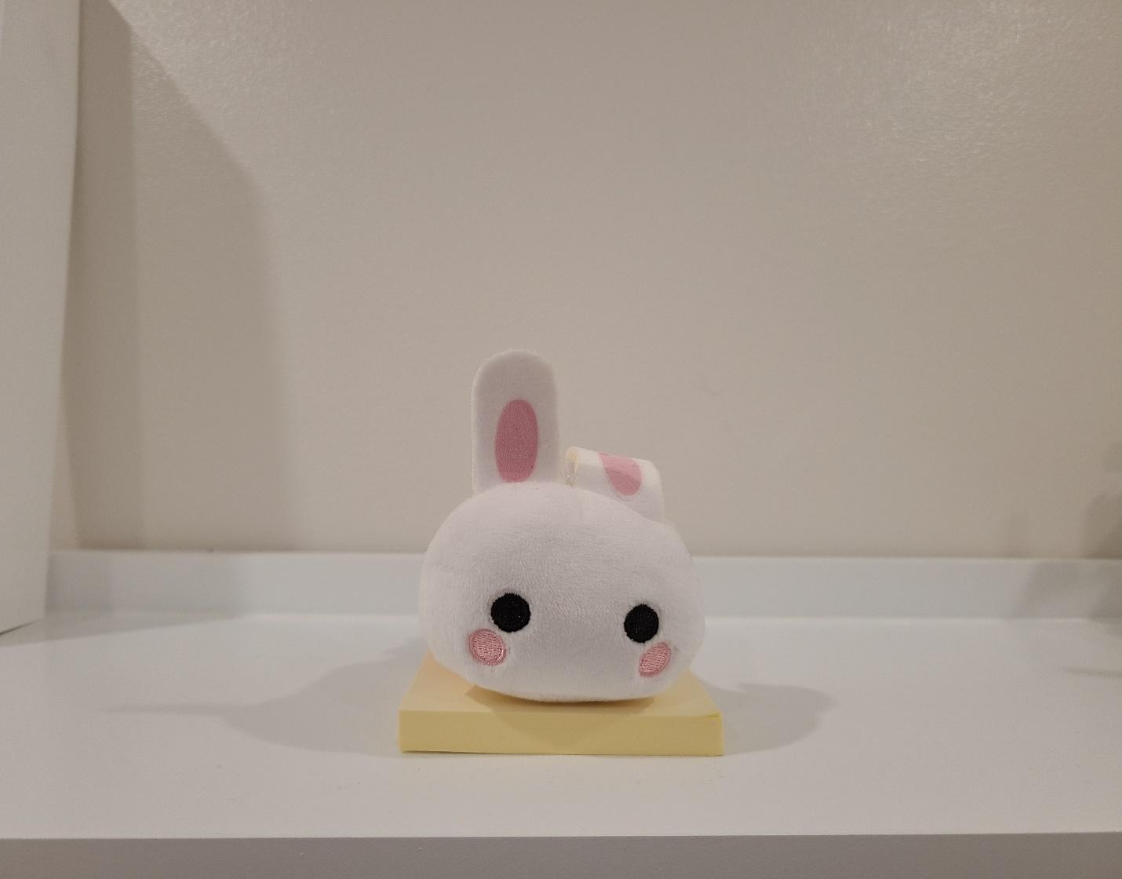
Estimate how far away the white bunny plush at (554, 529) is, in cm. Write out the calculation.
Opposite edges: (530, 353), (530, 701)
Physical span ≈ 8.0 cm
Apparent span = 701 - 353 = 348 px
Focal length ≈ 890 px
Depth = focal length · physical span / apparent span = 890 · 8.0 / 348 = 20.5 cm
